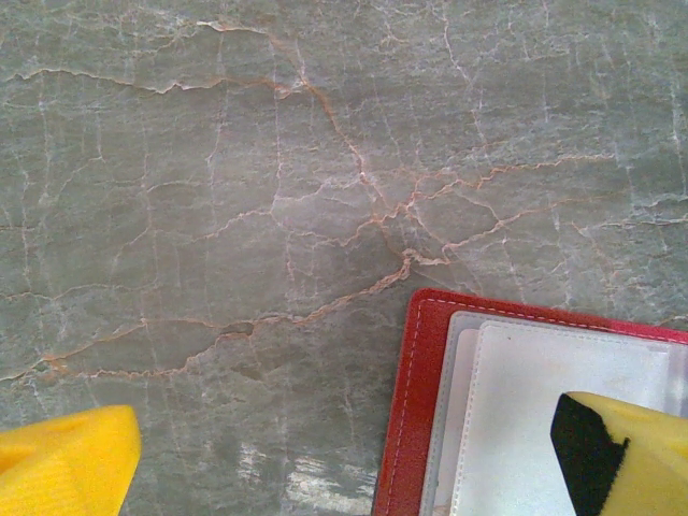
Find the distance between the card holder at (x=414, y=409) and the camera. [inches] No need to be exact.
5 in, roughly.
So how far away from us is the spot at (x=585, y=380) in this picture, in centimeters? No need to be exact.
The camera is 13 cm from the spot at (x=585, y=380).
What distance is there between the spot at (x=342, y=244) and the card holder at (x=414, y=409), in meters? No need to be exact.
Somewhere around 0.06 m.
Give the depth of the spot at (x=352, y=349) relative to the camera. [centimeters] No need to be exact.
The spot at (x=352, y=349) sits about 13 cm away.
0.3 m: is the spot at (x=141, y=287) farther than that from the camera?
no
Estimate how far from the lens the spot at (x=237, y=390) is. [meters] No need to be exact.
Close to 0.14 m.
